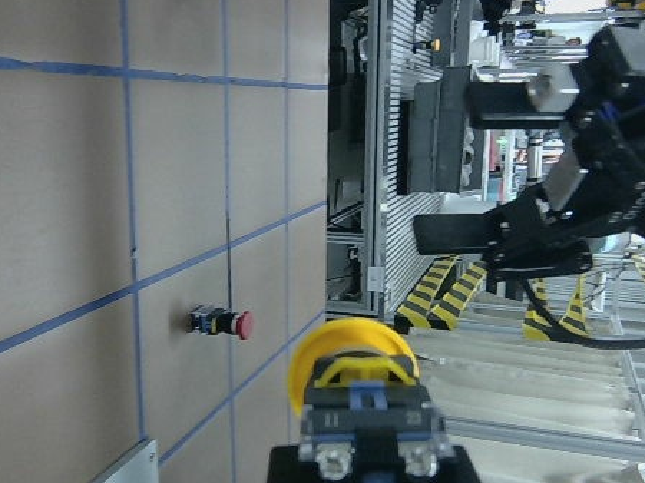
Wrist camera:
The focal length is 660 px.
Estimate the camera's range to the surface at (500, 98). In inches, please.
12.8 in
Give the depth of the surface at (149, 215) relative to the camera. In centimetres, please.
78.6 cm
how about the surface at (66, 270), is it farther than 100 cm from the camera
Nope
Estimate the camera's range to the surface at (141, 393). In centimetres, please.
79.1 cm
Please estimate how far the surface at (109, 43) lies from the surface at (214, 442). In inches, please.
23.4 in
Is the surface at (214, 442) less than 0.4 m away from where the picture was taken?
Nope
